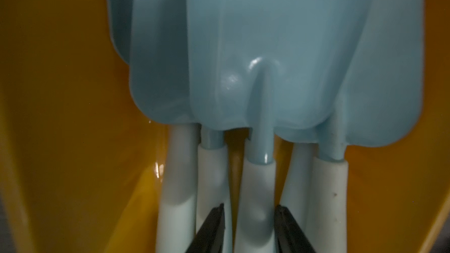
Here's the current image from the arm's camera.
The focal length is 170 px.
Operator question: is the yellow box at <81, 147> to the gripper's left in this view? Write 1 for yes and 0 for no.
1

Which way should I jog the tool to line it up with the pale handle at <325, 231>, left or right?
Right.

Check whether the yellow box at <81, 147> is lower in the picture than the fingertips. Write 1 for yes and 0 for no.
0.

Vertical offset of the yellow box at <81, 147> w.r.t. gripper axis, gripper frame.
0.05 m up.

